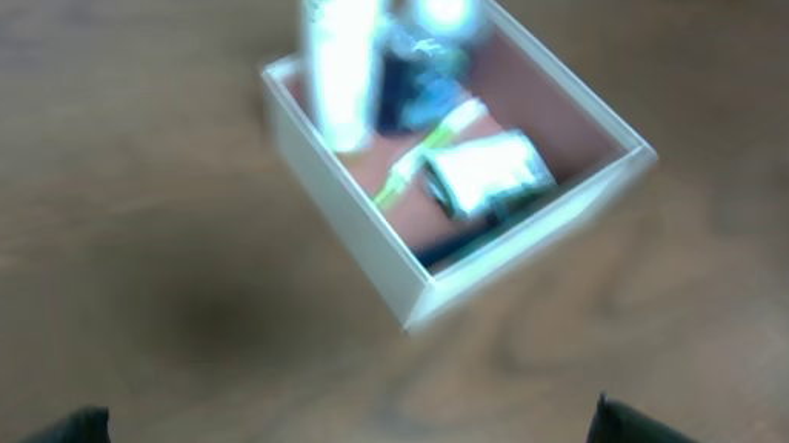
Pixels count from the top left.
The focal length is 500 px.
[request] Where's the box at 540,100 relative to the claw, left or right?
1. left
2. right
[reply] 2
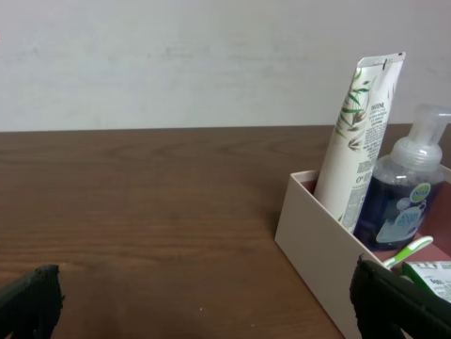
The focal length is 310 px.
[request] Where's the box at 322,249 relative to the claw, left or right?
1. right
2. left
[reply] 1
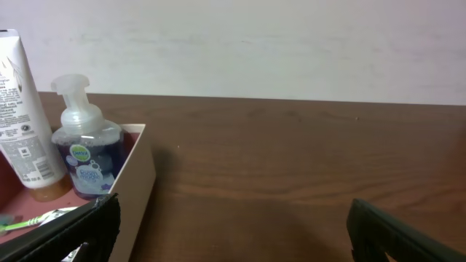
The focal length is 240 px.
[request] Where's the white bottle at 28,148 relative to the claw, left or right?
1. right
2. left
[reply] 2
